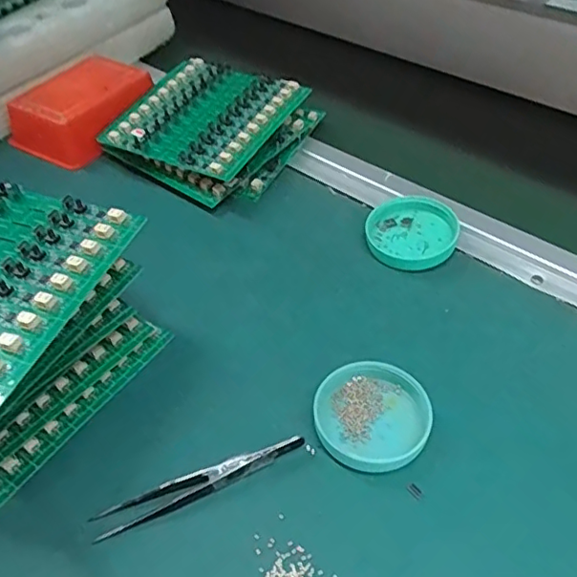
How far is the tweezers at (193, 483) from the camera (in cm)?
30.8
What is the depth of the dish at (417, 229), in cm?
44.1
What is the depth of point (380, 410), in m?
0.32
